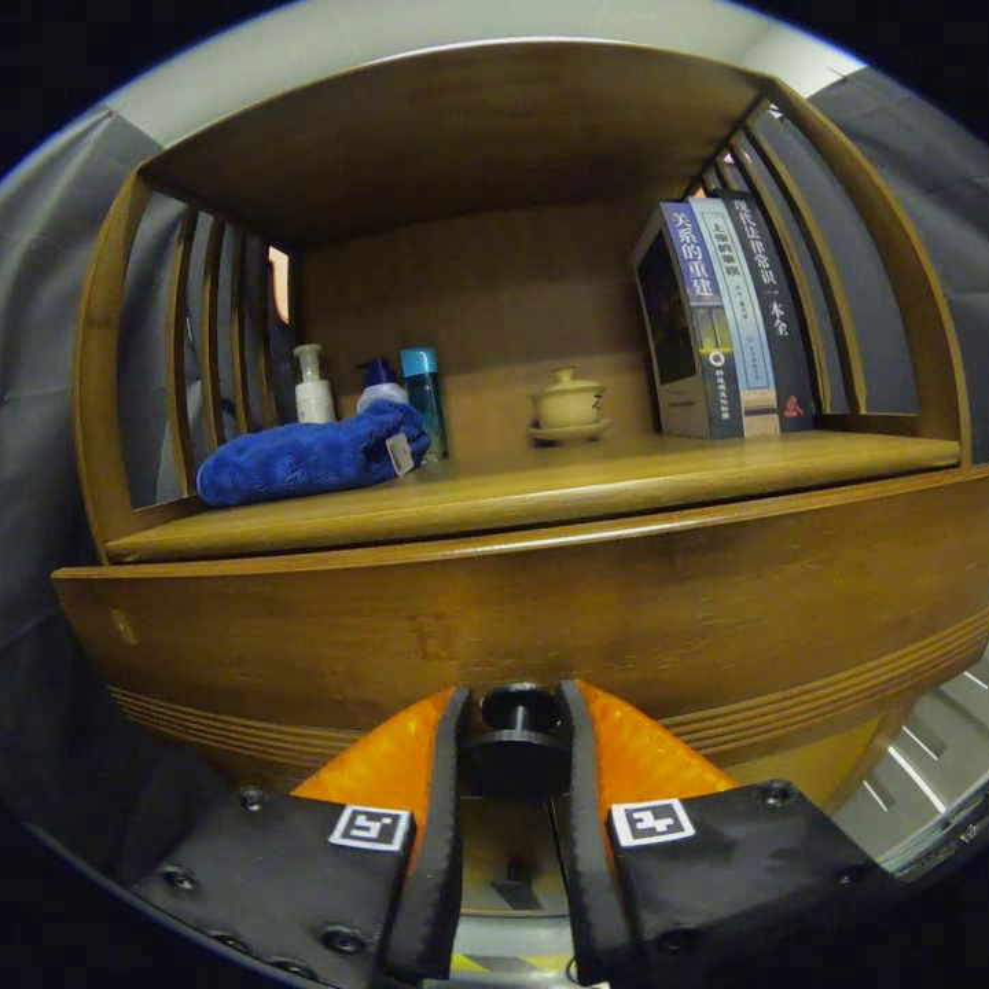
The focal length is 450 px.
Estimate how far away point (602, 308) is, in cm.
51.8
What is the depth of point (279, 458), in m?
0.314
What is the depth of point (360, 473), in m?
0.314
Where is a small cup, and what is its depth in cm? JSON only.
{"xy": [567, 403], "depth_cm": 44.5}
